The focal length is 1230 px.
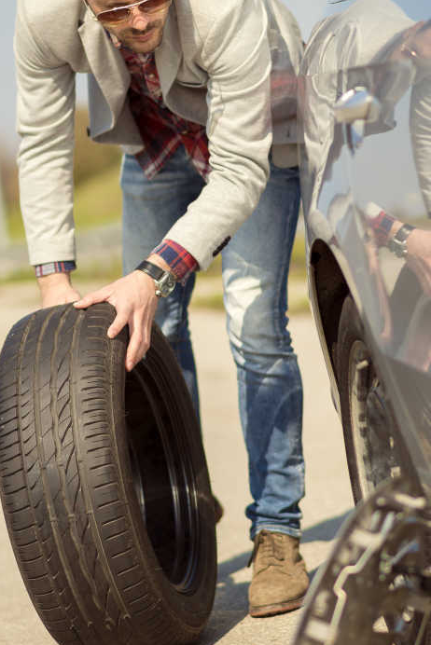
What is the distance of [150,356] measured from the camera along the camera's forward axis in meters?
3.43

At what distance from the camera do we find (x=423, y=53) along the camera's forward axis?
2124mm

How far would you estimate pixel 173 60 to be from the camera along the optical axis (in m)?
3.37

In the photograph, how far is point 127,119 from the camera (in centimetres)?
377

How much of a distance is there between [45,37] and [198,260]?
76cm

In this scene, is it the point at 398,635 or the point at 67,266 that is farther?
the point at 67,266

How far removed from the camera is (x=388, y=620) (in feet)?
7.30

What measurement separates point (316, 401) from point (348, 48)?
5084mm

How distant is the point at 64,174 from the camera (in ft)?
12.1

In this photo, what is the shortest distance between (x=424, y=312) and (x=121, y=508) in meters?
1.03

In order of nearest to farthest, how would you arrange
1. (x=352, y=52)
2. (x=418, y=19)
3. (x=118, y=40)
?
(x=418, y=19)
(x=352, y=52)
(x=118, y=40)

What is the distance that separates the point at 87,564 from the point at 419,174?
4.24 ft

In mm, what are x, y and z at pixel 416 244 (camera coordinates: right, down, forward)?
(363, -141, 2206)

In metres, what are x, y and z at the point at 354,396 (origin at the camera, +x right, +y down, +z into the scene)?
(0.34, 0.18, 2.95)

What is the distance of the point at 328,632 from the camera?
2.10 meters

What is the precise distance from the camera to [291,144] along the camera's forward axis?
11.8ft

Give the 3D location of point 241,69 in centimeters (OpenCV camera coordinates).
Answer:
(7, -69, 332)

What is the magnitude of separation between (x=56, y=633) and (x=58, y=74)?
159cm

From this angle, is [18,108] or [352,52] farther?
[18,108]

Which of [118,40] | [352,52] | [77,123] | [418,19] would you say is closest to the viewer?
[418,19]

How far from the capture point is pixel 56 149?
3.70 meters

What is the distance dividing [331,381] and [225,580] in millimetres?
1204
